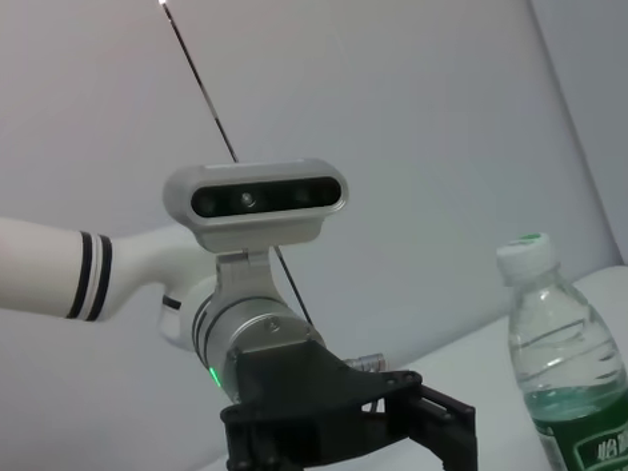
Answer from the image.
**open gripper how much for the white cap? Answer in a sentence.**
It measures about 2.2 centimeters.

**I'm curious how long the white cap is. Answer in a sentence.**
It's about 3.1 centimeters long.

